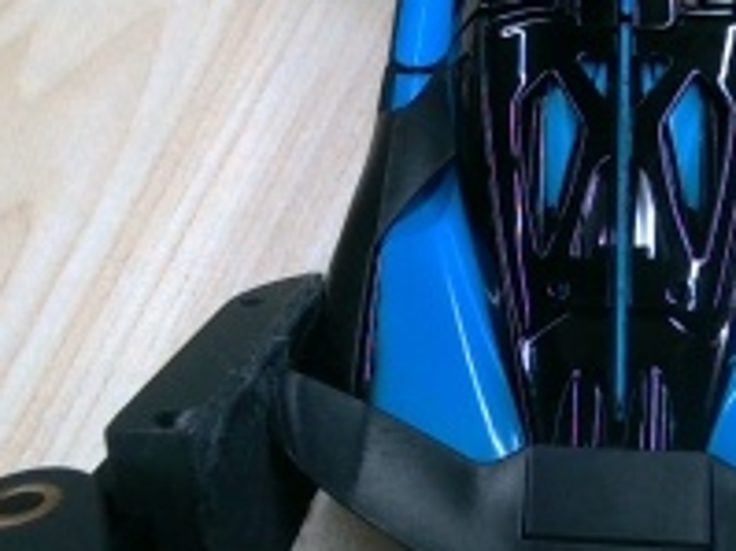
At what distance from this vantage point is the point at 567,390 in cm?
7.1

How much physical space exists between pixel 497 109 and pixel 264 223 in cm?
5.8

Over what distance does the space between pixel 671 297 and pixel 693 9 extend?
0.102 feet

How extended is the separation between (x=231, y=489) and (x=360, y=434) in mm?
11

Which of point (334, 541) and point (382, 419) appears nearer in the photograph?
point (382, 419)

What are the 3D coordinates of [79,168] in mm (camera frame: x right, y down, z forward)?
(-46, -18, 145)

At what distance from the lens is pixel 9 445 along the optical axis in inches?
4.98

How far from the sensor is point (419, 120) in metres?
0.088

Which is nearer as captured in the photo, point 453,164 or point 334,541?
point 453,164

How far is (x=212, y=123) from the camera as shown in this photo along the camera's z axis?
0.142m

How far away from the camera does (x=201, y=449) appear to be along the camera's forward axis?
0.066 metres

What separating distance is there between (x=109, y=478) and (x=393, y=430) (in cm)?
2.3

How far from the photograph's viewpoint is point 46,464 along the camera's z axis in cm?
12.4

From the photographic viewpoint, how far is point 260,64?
0.475 feet

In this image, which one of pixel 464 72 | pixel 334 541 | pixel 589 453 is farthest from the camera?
pixel 334 541

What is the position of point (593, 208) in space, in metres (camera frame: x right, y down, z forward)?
(0.022, -0.006, 0.075)

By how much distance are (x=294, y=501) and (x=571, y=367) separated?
3.2 centimetres

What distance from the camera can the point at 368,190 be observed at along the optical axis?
86mm

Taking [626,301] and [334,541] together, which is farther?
[334,541]

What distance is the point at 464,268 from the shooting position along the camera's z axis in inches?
3.12

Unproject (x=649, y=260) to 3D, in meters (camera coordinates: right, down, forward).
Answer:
(0.026, -0.001, 0.072)

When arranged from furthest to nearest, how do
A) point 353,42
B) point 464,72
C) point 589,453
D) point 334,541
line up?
point 353,42 → point 334,541 → point 464,72 → point 589,453
